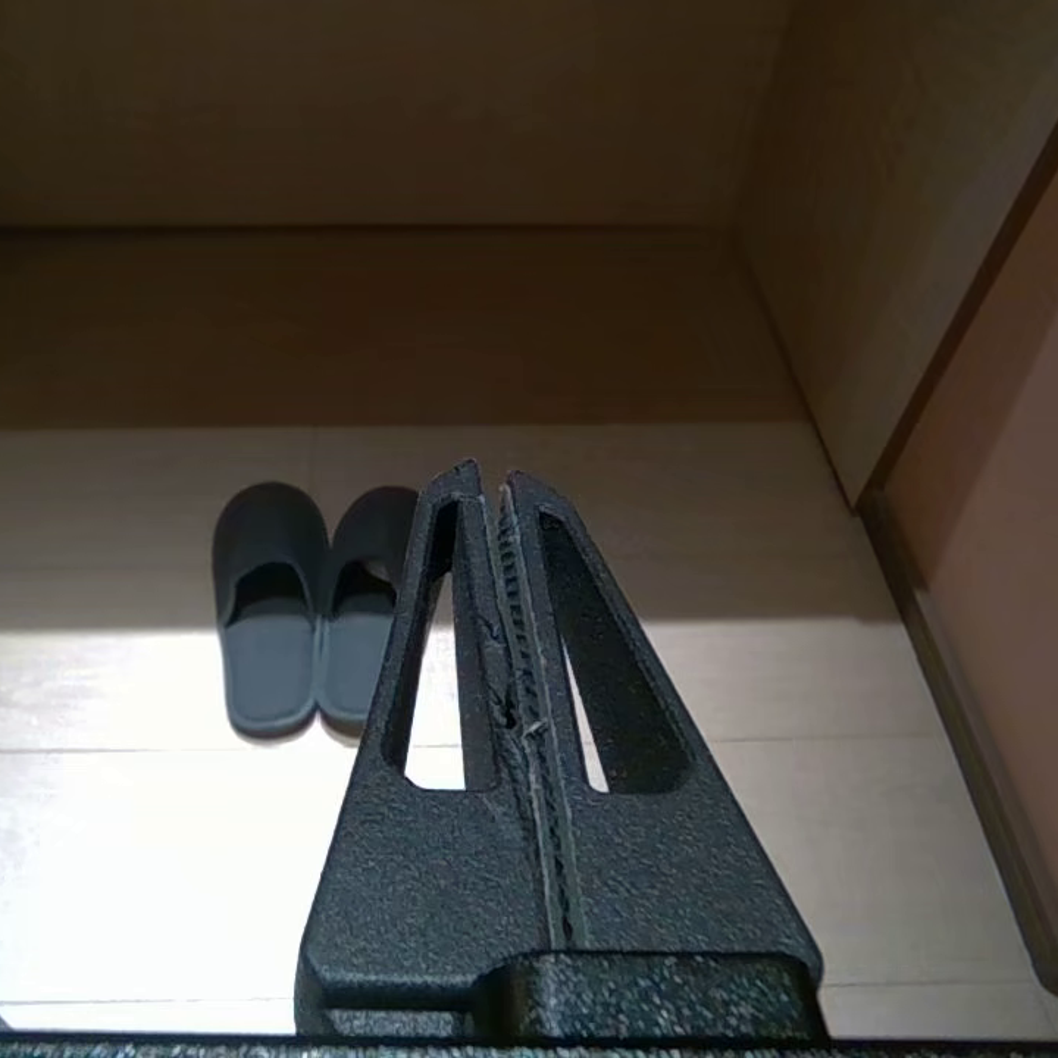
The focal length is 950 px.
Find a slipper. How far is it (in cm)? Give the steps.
Location: (269, 534)
Endpoints: (218, 609), (312, 609)
Span in the image = 312 - 218 = 94 px
True span ≈ 8.4 cm
Distance from the camera = focal length · true span / span in the image = 950 · 8.4 / 94 = 84.9 cm
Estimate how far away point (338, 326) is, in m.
1.153
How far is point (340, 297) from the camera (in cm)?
118.7
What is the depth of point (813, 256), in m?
1.038
